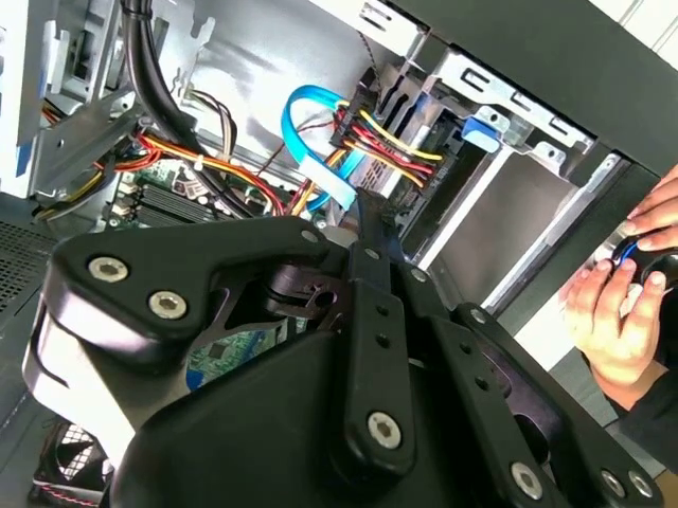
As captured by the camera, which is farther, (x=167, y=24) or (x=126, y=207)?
(x=126, y=207)

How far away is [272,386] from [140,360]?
22 mm

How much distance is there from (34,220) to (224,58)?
7.59 inches

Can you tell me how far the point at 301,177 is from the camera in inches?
14.18

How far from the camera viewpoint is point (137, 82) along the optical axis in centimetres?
19.4

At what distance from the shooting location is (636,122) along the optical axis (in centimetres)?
17.6

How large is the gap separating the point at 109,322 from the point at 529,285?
0.203m

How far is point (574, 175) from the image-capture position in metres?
0.192

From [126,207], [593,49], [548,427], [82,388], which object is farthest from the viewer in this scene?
[126,207]

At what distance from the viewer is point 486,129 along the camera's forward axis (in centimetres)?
18.7

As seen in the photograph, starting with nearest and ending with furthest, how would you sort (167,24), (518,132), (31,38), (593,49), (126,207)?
(31,38) < (593,49) < (518,132) < (167,24) < (126,207)

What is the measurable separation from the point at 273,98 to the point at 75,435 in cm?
32.6

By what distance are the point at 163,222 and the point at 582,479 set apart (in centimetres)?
33.6

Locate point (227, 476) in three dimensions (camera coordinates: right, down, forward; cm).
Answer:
(-1.4, 2.9, 5.4)

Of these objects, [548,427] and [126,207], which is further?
[126,207]

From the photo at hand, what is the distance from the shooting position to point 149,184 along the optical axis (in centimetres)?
33.1

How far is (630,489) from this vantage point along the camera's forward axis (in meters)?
0.078

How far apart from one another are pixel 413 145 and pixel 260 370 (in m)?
0.154

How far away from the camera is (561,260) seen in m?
0.210

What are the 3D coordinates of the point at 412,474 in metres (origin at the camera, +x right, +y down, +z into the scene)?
(0.012, 0.036, 0.066)

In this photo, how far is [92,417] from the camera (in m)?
0.070

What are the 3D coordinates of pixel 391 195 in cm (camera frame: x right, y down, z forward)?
(2.8, -2.9, 21.8)

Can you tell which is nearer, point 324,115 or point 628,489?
point 628,489
